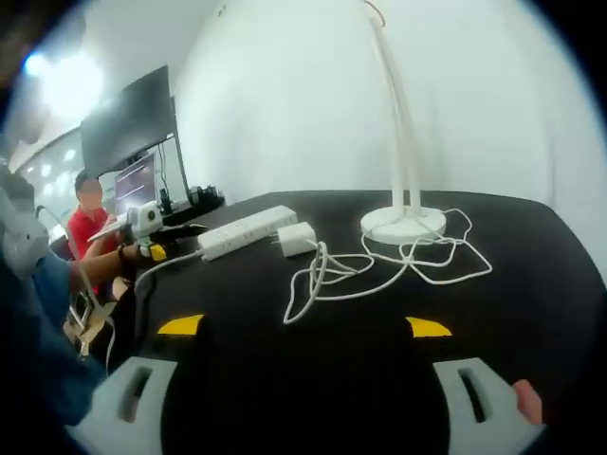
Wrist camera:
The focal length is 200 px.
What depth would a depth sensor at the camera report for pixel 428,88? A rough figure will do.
~374 millimetres.
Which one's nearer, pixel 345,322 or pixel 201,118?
Pixel 345,322.
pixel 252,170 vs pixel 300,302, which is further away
Pixel 252,170.
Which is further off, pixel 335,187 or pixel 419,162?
Pixel 335,187.
